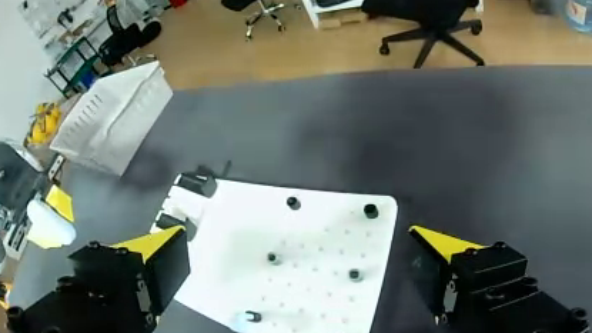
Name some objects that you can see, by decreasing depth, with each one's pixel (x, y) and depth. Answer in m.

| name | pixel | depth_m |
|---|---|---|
| black office chair | [123, 42] | 2.725 |
| white plastic basket | [83, 159] | 0.463 |

